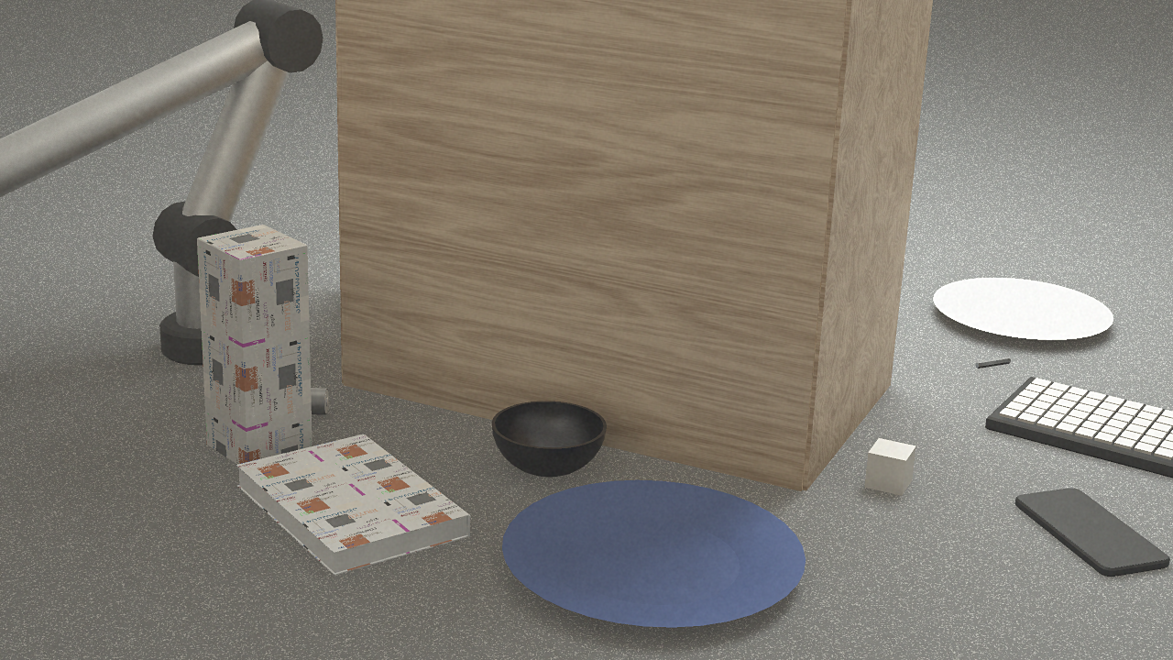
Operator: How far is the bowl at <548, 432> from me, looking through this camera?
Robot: 1.61 m
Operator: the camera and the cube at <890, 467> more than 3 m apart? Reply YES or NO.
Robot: NO
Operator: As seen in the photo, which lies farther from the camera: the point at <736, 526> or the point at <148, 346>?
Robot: the point at <148, 346>
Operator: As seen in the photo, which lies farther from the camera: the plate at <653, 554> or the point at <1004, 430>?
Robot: the point at <1004, 430>
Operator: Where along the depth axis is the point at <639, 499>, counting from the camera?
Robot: 1.50 m
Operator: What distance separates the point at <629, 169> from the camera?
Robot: 1.52 m
